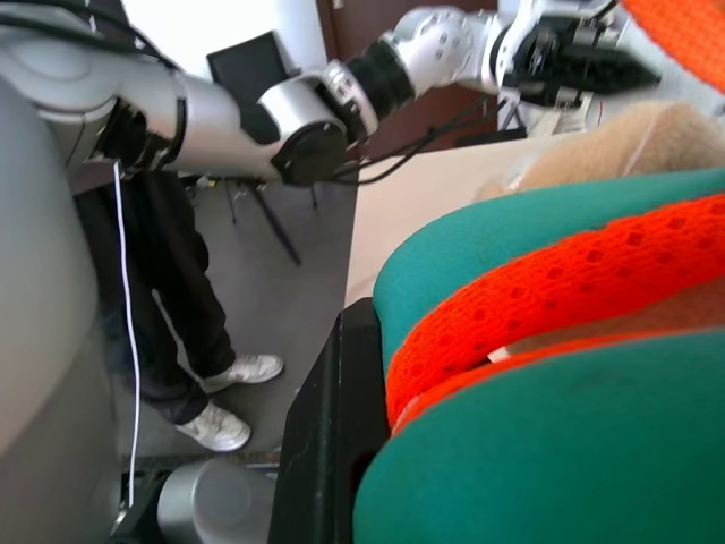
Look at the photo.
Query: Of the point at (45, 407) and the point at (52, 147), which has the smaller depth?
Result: Pretty sure it's the point at (45, 407).
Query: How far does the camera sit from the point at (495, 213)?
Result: The point at (495, 213) sits about 0.074 m away.
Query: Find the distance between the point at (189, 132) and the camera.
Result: 0.295 m, roughly.
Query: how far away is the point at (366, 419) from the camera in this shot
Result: The camera is 0.067 m from the point at (366, 419).
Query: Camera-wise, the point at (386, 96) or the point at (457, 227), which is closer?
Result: The point at (457, 227), it seems.
